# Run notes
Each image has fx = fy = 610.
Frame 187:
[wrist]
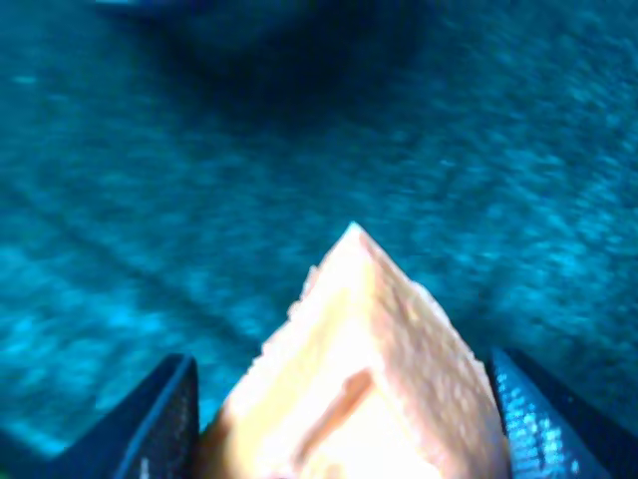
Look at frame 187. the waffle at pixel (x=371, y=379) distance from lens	3.5 in
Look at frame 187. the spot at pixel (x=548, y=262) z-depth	7.4 in
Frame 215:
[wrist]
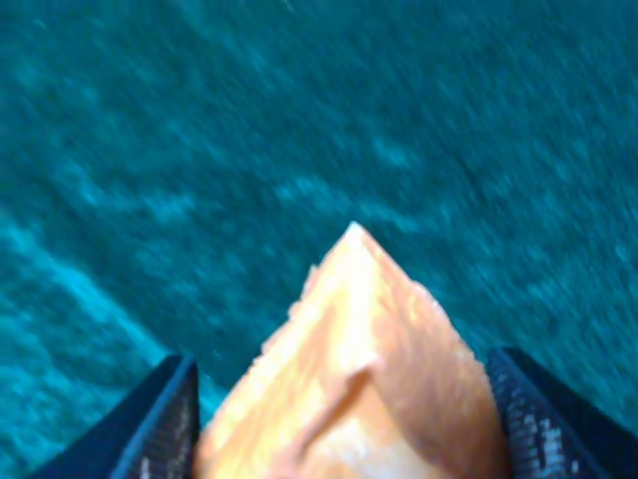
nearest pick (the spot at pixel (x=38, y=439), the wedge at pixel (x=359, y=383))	the wedge at pixel (x=359, y=383)
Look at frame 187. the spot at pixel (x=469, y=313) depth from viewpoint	7.7 in
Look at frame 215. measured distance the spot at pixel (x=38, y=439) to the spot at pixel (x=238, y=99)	6.4 in
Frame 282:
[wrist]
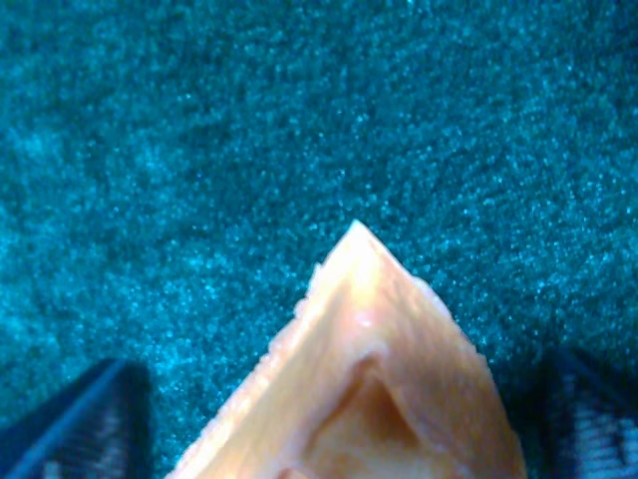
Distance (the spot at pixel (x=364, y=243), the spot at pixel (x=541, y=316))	1.5 in
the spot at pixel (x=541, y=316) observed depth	4.6 in
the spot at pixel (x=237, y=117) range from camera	4.6 in
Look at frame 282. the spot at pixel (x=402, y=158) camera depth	4.5 in
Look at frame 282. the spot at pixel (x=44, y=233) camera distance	4.9 in
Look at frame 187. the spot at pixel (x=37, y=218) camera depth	7.7 in
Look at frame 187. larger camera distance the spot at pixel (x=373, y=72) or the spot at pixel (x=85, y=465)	the spot at pixel (x=373, y=72)
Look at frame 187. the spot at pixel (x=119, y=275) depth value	7.9 in
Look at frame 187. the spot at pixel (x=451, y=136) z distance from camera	7.1 in
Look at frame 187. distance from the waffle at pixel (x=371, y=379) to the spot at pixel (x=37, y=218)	5.8 in
